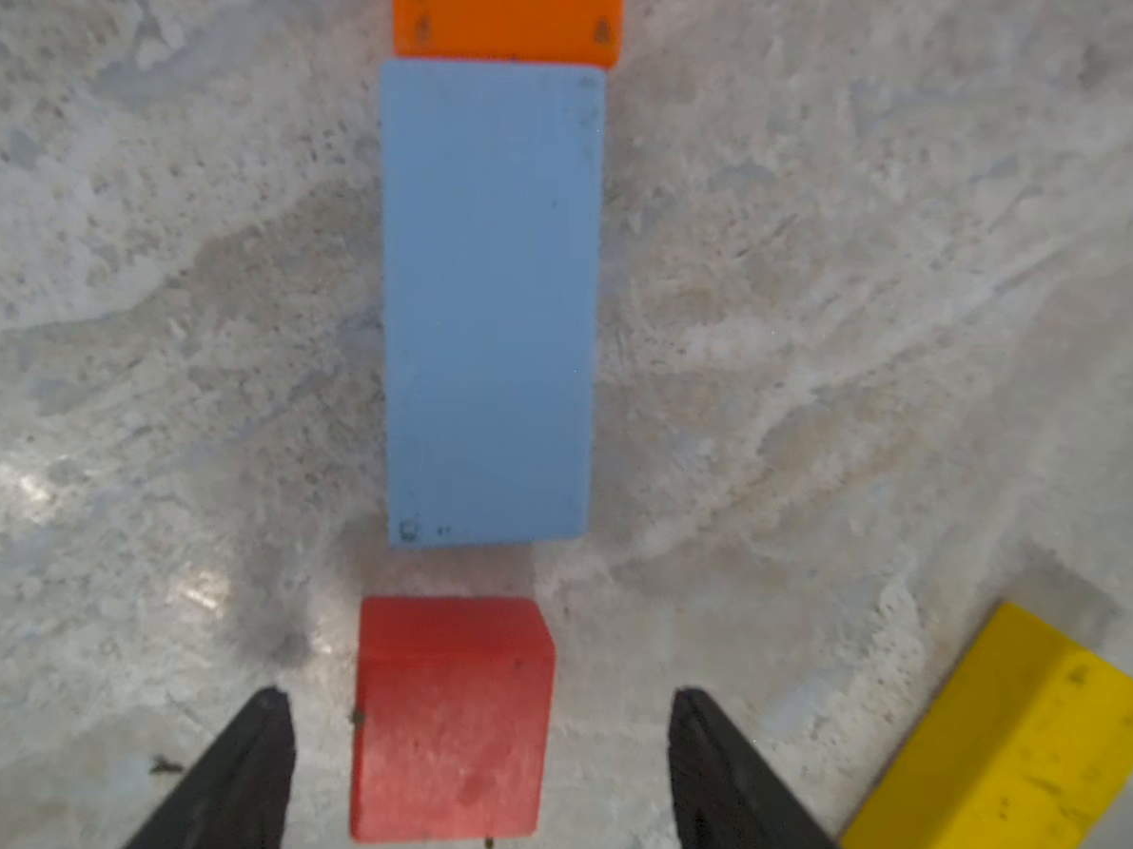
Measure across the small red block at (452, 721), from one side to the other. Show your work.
True size ≈ 2.9 cm
Opposite edges: (360, 717), (548, 726)
Apparent size = √((548 − 360)² + (726 − 717)²) = 188 px
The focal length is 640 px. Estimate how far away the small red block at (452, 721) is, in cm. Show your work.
Distance = focal length × true size ÷ apparent size = 640 × 2.9 ÷ 188 = 9.9 cm
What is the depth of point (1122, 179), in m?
0.111
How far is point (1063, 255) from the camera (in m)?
0.112
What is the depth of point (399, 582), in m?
0.106
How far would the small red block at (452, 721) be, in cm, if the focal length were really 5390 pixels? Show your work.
Distance = focal length × true size ÷ apparent size = 5390 × 2.9 ÷ 188 = 83.1 cm
